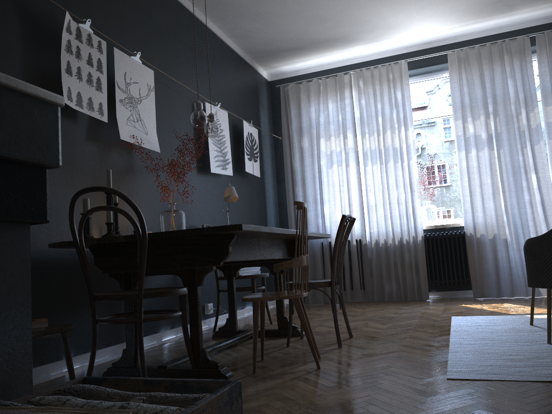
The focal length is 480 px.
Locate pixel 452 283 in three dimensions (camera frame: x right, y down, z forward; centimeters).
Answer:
(195, 76, 528)

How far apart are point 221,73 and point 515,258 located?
3.64 m

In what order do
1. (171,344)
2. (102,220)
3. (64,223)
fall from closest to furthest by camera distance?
(64,223) → (102,220) → (171,344)

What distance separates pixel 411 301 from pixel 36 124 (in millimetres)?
4928

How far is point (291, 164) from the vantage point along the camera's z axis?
601cm

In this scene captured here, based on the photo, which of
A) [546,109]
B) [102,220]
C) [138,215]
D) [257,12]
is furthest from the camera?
[546,109]

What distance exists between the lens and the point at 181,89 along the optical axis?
4.23 m

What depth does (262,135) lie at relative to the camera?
19.7ft

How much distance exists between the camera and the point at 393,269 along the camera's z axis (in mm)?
5448

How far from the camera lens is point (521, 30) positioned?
5345mm

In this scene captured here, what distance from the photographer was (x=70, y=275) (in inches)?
110

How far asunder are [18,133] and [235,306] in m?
2.78

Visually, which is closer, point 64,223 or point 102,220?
point 64,223

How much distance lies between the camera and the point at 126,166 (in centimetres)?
340

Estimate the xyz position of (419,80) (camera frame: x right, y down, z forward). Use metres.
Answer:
(1.76, -1.65, 5.89)

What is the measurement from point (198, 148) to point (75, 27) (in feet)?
5.46

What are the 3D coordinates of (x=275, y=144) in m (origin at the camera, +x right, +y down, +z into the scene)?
(0.00, -0.93, 6.30)

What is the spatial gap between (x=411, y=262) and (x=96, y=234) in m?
3.59

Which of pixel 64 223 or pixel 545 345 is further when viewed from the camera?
pixel 64 223

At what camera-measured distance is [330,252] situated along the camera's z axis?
5785mm

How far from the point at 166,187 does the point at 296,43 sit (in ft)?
9.16

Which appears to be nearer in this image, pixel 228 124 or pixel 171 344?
pixel 171 344

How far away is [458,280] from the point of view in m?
5.30
